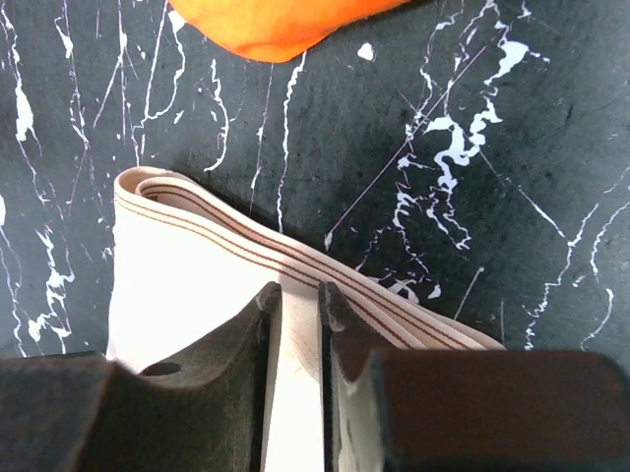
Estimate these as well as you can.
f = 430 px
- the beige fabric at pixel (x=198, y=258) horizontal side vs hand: left
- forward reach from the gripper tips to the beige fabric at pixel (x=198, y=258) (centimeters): 2
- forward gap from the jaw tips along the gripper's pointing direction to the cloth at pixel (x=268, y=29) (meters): 0.03
